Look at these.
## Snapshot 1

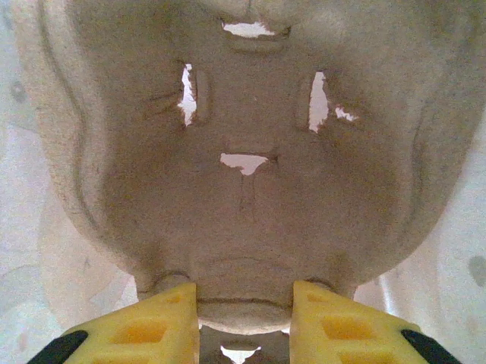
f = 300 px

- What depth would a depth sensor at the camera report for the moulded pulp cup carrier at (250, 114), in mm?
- approx. 114 mm
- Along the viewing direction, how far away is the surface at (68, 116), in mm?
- approx. 75 mm
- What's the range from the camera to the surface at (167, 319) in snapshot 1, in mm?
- approx. 69 mm
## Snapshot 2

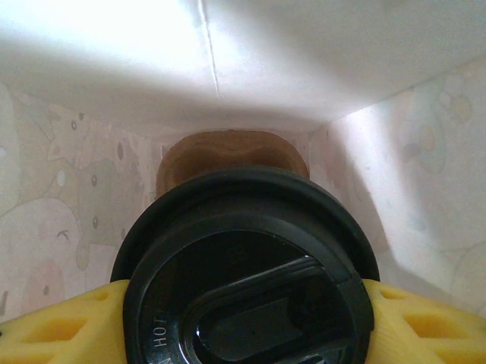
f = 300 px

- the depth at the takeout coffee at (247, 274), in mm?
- approx. 77 mm
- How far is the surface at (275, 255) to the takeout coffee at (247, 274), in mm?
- approx. 9 mm
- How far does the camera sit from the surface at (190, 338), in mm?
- approx. 79 mm
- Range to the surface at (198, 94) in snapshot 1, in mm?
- approx. 109 mm
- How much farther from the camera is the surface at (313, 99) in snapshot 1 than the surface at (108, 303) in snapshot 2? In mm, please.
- 34 mm
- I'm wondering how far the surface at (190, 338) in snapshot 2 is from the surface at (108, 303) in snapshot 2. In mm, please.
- approx. 23 mm
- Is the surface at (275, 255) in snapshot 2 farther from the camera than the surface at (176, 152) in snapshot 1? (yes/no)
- no
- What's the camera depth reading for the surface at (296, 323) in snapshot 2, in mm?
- approx. 78 mm
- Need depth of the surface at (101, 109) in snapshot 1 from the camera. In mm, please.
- approx. 79 mm
